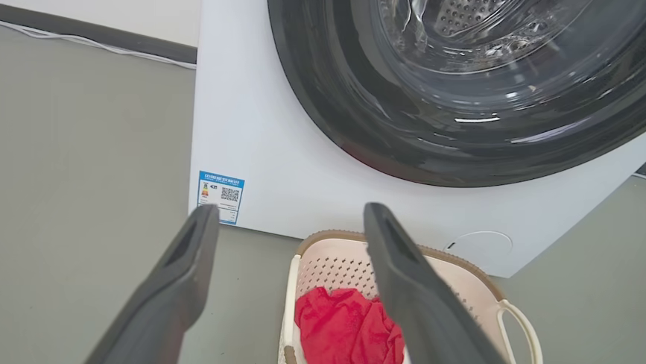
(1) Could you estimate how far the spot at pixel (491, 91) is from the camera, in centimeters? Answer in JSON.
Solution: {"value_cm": 43.9}
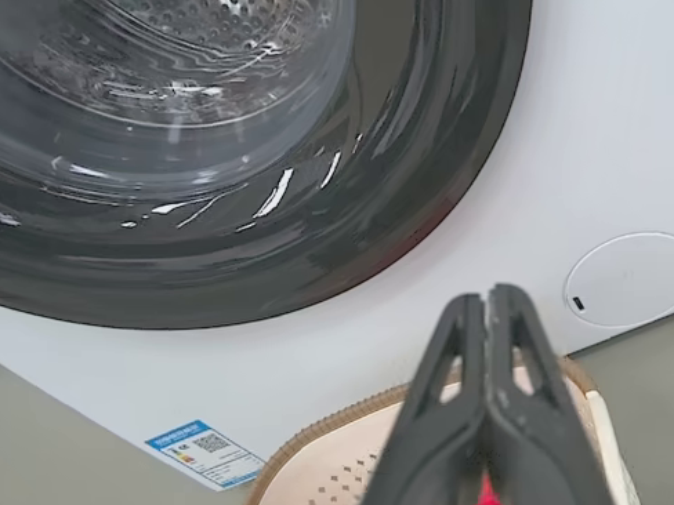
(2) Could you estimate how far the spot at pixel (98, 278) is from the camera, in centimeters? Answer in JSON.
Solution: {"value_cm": 51.2}
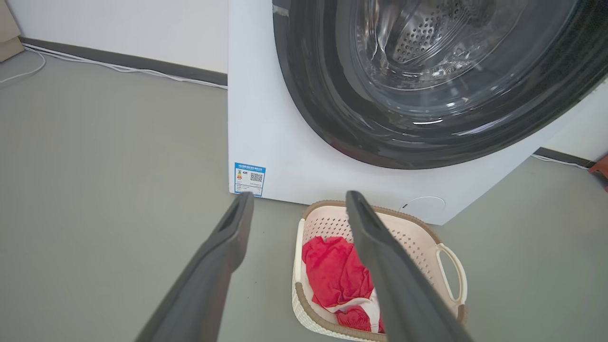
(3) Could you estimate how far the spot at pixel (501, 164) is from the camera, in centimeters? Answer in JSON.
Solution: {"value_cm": 45.3}
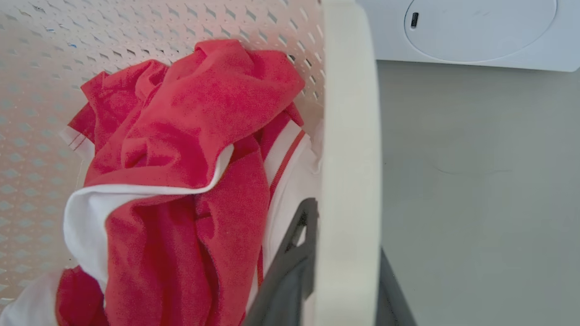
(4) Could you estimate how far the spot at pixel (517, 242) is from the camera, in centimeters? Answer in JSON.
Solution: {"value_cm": 16.0}
